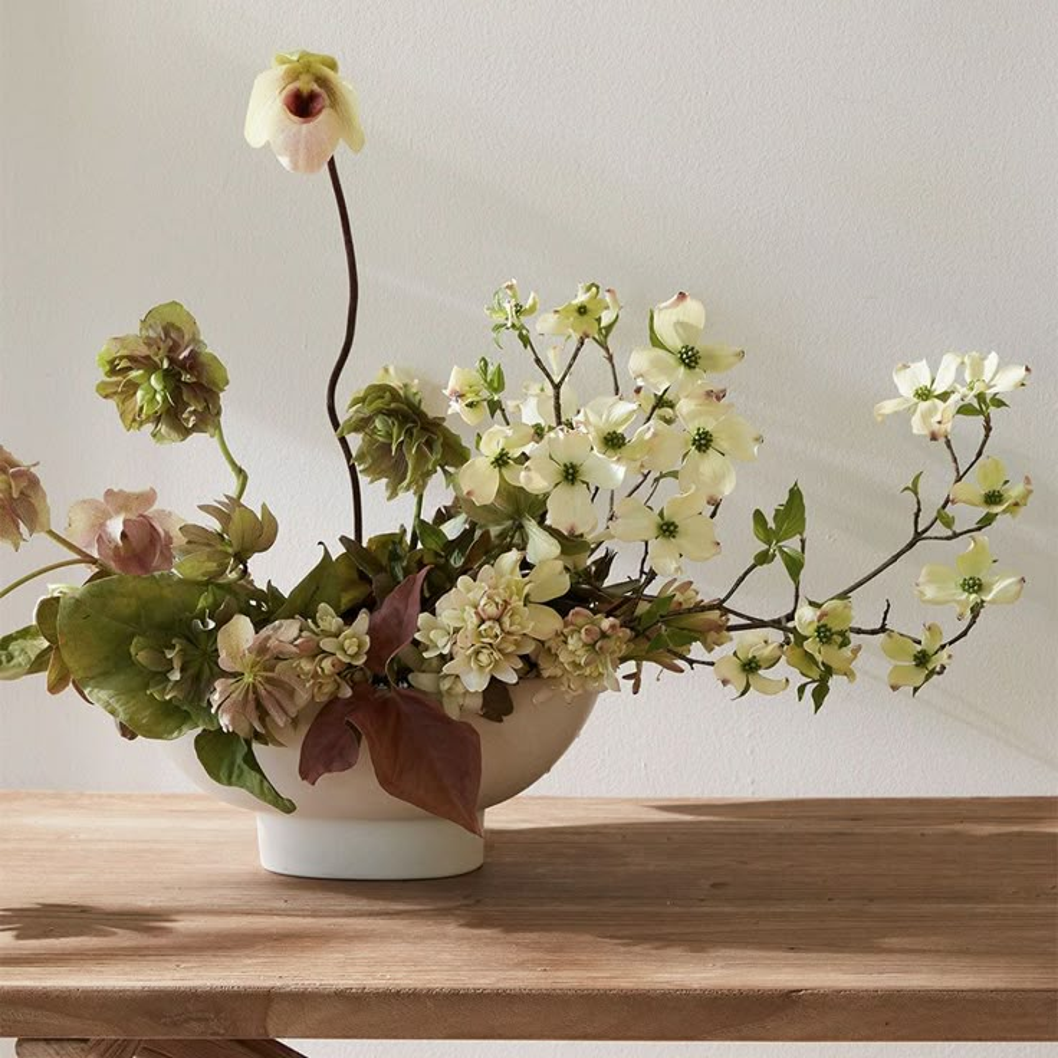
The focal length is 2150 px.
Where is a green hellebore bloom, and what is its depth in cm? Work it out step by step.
Pixel: (164, 377)
Edge pixels: (140, 324), (190, 434)
Size in pixels = sqrt((190 - 140)^2 + (434 - 324)^2) = 121 px
True size ≈ 7.3 cm
Distance from the camera = focal length * true size / size in pixels = 2150 * 7.3 / 121 = 129.7 cm
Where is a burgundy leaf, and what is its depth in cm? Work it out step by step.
Pixel: (421, 753)
Edge pixels: (367, 695), (480, 831)
Size in pixels = sqrt((480 - 367)^2 + (831 - 695)^2) = 177 px
True size ≈ 10.3 cm
Distance from the camera = focal length * true size / size in pixels = 2150 * 10.3 / 177 = 125.1 cm
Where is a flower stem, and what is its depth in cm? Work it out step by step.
Pixel: (347, 352)
Edge pixels: (332, 157), (358, 542)
Size in pixels = sqrt((358 - 332)^2 + (542 - 157)^2) = 386 px
True size ≈ 23.5 cm
Distance from the camera = focal length * true size / size in pixels = 2150 * 23.5 / 386 = 130.9 cm
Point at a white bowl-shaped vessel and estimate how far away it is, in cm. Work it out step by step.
Pixel: (391, 822)
Edge pixels: (258, 835), (585, 719)
Size in pixels = sqrt((585 - 258)^2 + (835 - 719)^2) = 347 px
True size ≈ 21.5 cm
Distance from the camera = focal length * true size / size in pixels = 2150 * 21.5 / 347 = 133.2 cm
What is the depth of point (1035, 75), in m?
1.736
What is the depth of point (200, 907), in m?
1.283
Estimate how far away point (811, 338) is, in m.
1.756
